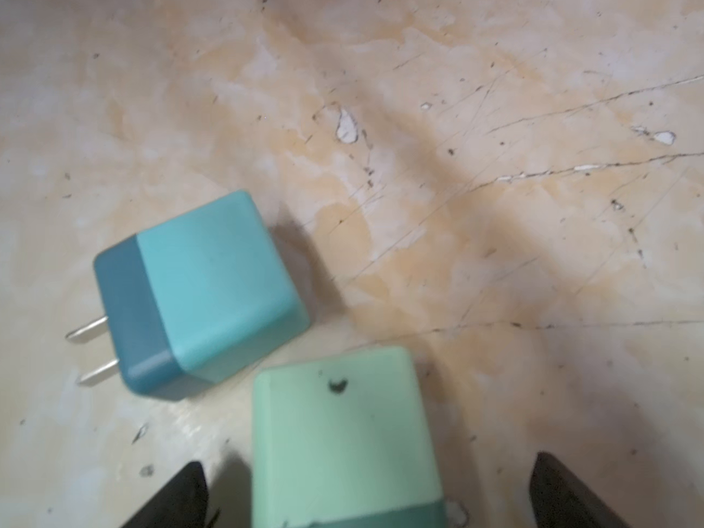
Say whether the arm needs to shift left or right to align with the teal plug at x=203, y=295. Left.
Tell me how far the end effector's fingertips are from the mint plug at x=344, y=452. Around 2 centimeters.
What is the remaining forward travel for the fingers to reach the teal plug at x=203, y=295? Around 2 centimeters.
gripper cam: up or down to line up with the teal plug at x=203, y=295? Up.
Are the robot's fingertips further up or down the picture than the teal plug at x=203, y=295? Down.
